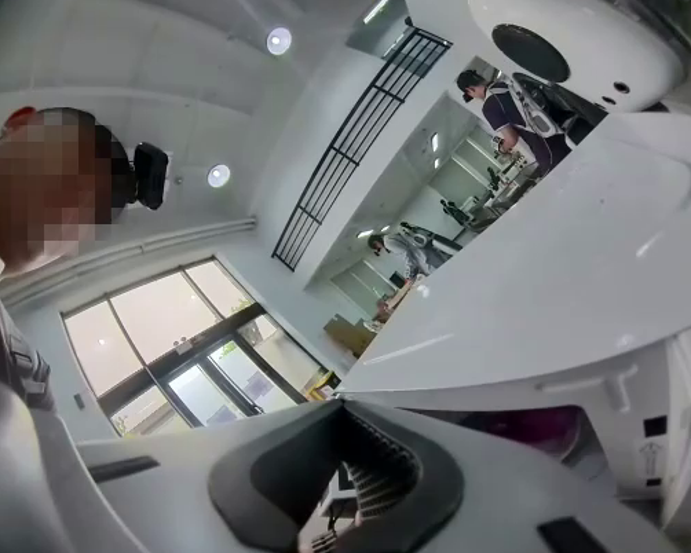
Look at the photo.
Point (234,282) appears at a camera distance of 447 centimeters.
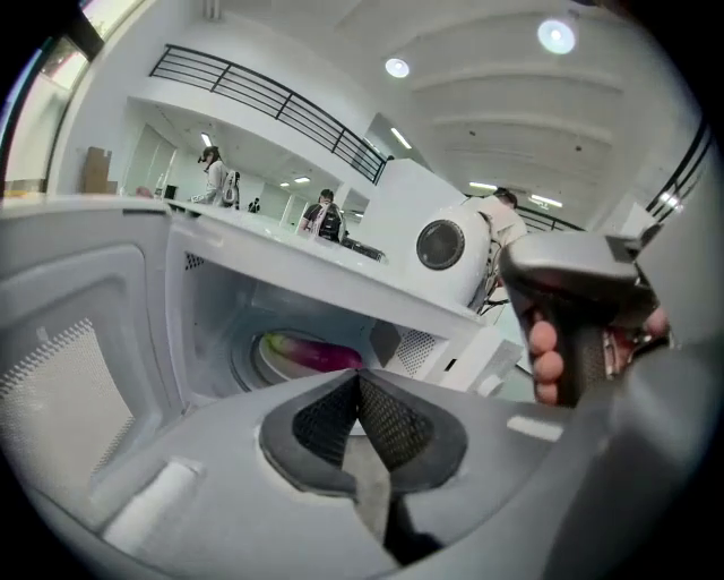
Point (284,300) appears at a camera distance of 39 centimeters.
